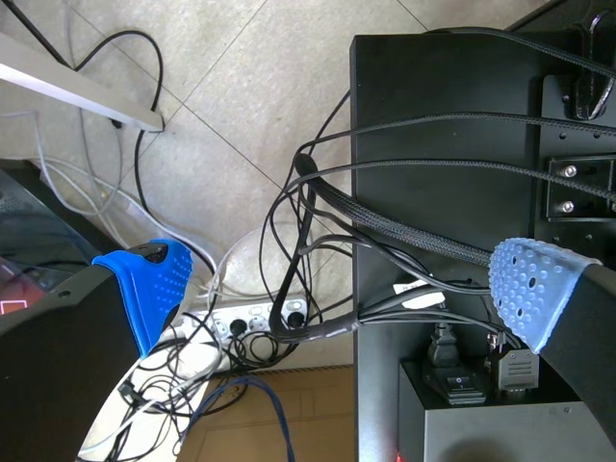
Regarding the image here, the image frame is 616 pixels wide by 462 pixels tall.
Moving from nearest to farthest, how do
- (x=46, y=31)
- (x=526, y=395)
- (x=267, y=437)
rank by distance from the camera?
(x=526, y=395) → (x=267, y=437) → (x=46, y=31)

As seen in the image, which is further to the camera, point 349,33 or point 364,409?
point 349,33

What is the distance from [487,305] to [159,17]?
0.825 metres

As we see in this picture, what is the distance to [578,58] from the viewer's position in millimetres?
241

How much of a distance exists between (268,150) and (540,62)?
0.583 metres

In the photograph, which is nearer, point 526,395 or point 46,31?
point 526,395

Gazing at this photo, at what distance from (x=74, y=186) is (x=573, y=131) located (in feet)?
2.935

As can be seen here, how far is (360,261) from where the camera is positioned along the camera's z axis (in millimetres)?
350

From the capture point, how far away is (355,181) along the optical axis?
340 millimetres

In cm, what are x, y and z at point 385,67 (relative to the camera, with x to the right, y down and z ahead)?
(6.4, -14.6, 32.2)

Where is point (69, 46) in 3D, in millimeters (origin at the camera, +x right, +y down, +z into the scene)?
(-503, -402, 782)

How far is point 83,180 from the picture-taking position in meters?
0.826

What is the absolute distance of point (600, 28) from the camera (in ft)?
0.987

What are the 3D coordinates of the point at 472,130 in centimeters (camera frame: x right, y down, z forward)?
(14.2, -9.6, 33.2)

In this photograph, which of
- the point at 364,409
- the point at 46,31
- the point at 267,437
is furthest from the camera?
the point at 46,31

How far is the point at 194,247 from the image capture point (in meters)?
0.853

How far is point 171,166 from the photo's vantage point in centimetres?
82.9

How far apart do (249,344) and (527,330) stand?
83.9cm

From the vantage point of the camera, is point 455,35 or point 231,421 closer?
point 455,35

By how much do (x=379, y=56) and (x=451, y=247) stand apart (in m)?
0.173

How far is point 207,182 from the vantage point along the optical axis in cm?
83.6

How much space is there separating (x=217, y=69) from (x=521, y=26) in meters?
0.603

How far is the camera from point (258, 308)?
0.847 meters
